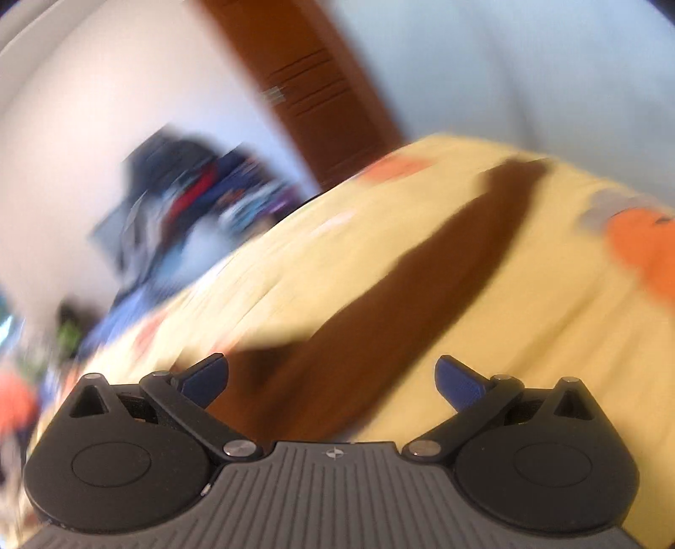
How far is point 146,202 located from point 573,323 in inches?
85.38

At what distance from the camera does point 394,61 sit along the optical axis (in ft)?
3.15

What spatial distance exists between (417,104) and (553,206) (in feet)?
3.31

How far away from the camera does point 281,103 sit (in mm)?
2188

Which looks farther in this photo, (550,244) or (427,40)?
(427,40)

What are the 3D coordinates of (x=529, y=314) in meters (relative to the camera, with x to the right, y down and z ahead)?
(0.136, 0.021, 0.190)

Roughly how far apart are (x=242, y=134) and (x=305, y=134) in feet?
1.68

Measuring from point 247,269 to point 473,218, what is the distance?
38.1 cm

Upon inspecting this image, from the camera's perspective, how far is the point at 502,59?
48.2 centimetres

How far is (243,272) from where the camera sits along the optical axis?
0.54 m

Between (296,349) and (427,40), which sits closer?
(296,349)

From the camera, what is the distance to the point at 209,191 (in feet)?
6.32

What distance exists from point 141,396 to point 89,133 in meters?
2.97

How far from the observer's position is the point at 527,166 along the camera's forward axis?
1.039 feet

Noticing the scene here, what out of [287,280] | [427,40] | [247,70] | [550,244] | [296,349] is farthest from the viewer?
[247,70]

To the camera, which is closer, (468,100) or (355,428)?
(355,428)

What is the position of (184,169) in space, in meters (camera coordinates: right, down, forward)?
(-0.958, -0.732, 1.756)

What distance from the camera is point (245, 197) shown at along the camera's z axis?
2.02 metres

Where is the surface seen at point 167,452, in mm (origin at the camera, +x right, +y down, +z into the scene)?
(-34, 34, 50)

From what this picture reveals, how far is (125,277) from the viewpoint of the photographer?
2.12 metres

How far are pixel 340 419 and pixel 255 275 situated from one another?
340 millimetres

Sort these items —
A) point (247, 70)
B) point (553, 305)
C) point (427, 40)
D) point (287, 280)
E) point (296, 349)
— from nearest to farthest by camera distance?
point (553, 305)
point (296, 349)
point (287, 280)
point (427, 40)
point (247, 70)

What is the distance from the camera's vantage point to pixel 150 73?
1790 millimetres
